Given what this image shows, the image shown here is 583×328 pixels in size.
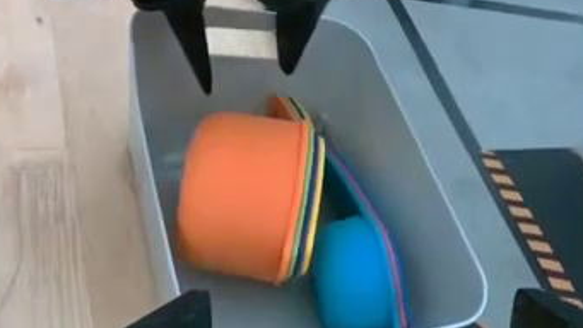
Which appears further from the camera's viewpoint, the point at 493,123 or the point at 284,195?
the point at 493,123

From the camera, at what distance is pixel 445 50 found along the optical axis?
6.836 feet

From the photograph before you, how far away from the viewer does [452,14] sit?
7.426ft

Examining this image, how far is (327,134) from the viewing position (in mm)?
358

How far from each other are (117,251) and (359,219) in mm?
126

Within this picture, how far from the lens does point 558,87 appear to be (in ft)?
7.173

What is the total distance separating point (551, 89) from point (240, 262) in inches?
87.22

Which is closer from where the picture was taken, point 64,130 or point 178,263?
point 178,263

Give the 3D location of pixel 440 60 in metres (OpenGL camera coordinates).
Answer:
(0.538, 0.369, -2.030)

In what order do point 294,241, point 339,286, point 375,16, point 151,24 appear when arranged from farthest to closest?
point 375,16 → point 151,24 → point 339,286 → point 294,241

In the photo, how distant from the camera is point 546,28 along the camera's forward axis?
2.463 m

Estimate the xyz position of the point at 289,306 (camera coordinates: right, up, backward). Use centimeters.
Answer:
(-0.1, -7.8, -29.5)

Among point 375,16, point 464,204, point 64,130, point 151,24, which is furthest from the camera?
point 375,16

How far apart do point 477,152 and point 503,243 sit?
33.8cm

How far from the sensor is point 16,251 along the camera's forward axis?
26.9 centimetres

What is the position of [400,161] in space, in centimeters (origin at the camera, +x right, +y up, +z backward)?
(5.8, 0.1, -29.5)

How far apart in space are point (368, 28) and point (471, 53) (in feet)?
1.415

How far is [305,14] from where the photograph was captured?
29.7 centimetres

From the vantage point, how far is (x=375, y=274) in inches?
10.14

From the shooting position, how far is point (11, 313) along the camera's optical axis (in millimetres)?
251

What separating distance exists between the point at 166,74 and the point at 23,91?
0.088 metres
